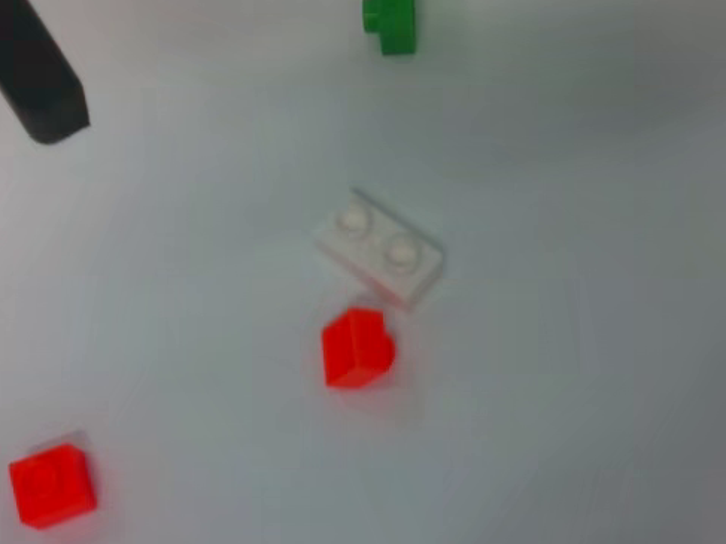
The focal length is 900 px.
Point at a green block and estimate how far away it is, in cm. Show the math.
Position in the image: (398, 15)
Opposite edges: (364, 23), (415, 23)
Span in the image = 415 - 364 = 51 px
True span ≈ 1.4 cm
Distance from the camera = focal length · true span / span in the image = 900 · 1.4 / 51 = 24.7 cm
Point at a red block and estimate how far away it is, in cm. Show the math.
Position in the image: (54, 492)
Opposite edges: (42, 453), (62, 518)
Span in the image = √((62 - 42)² + (518 - 453)²) = 68 px
True span ≈ 1.7 cm
Distance from the camera = focal length · true span / span in the image = 900 · 1.7 / 68 = 22.5 cm
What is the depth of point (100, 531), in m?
0.220
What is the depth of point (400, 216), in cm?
23.9
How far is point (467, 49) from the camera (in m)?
0.252
